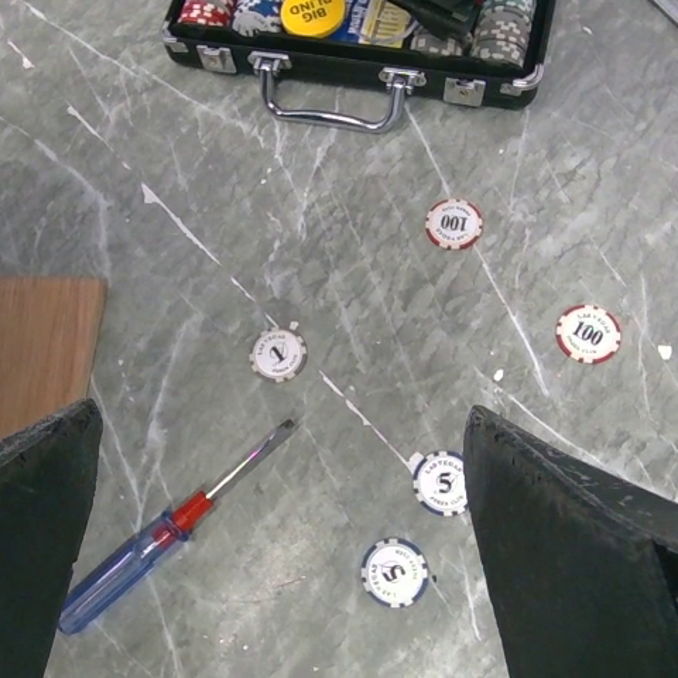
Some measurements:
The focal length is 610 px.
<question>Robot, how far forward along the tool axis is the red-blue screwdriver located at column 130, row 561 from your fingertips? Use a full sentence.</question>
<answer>Ignoring sideways offset, the red-blue screwdriver located at column 130, row 561 is ahead of the fingertips along the approach axis by 53 mm.</answer>
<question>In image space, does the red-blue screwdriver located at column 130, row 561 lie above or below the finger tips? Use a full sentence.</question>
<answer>In the picture, the red-blue screwdriver located at column 130, row 561 is below the finger tips.</answer>
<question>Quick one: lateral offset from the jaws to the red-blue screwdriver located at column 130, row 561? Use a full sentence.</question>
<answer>The horizontal offset in the image from the tool tip to the red-blue screwdriver located at column 130, row 561 is 105 mm to the left.</answer>
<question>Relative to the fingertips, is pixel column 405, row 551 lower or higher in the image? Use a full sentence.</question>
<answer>Pixel column 405, row 551 is lower in the image.</answer>
